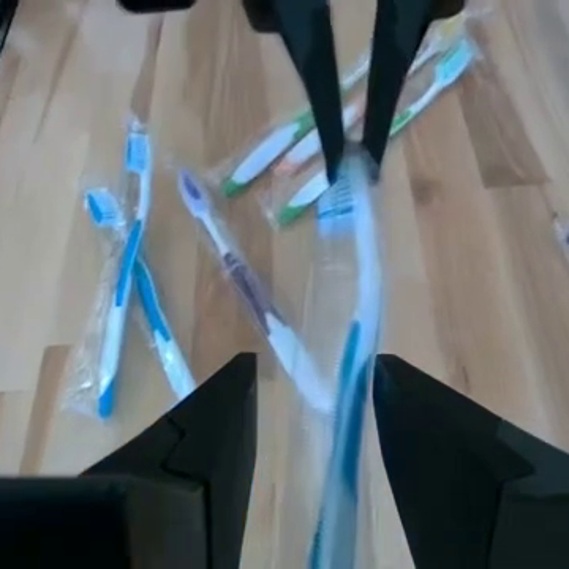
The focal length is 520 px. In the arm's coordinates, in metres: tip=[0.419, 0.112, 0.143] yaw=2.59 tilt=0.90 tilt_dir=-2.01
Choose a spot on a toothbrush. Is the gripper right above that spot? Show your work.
Toothbrush: at (293, 356)
Going straight down, the gripper lands at: (332, 492)
Error right in the picture ~ -0.017 m
Error up in the picture ~ 0.066 m
Picture right, in the arm's axes = (cos(yaw), sin(yaw)) = (cos(2.59), sin(2.59)) = (-0.852, 0.524)
Picture up, in the arm's axes = (-sin(yaw), cos(yaw)) = (-0.524, -0.852)
Move = error right * picture right + error up * picture up = -0.017 * (-0.852, 0.524) + 0.066 * (-0.524, -0.852) = (-0.020, -0.065) m
New position = tip + move = (0.419, 0.112) + (-0.020, -0.065) = (0.399, 0.047) m
Length of the move = sqrt((-0.020)**2 + (-0.065)**2) = 0.068 m
Lined up (within 0.02 m)? 0.068 >= 0.02, so no
